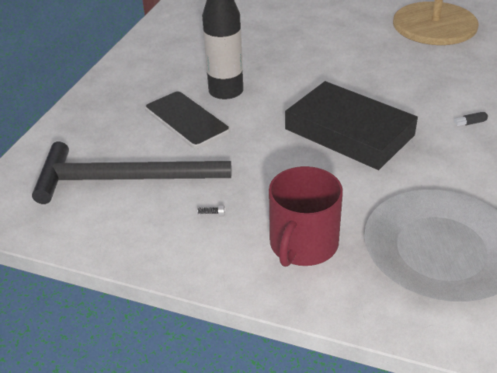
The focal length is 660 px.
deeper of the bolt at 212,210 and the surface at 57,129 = the surface at 57,129
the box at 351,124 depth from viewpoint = 981 millimetres
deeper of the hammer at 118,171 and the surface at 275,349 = the surface at 275,349
